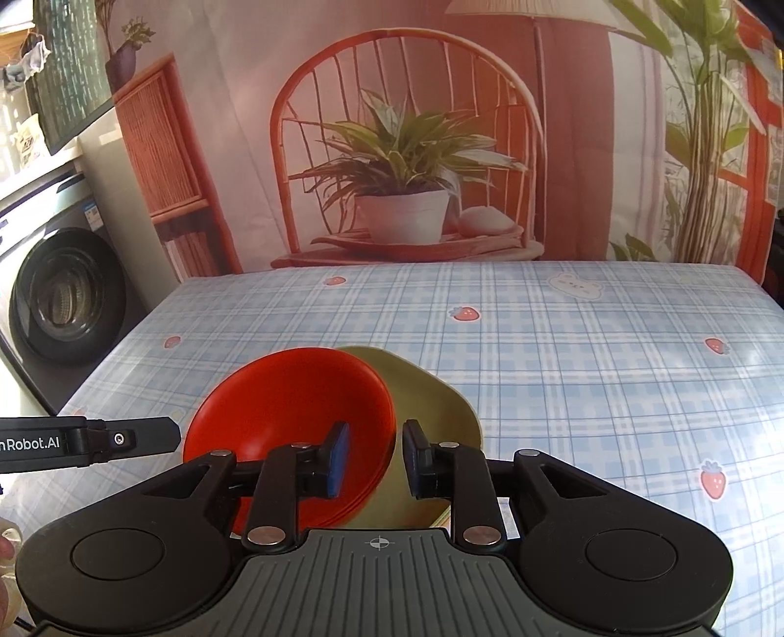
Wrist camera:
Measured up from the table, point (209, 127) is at 24.6 cm.
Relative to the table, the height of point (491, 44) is 28.2 cm.
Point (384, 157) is 12.5 cm above the table.
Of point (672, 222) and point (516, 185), point (516, 185) is higher.
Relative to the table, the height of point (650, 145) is 14.6 cm.
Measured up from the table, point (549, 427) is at 0.0 cm.
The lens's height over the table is 20.8 cm.
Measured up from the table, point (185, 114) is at 28.6 cm.
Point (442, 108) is 19.0 cm above the table.
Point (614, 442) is 0.0 cm above the table.
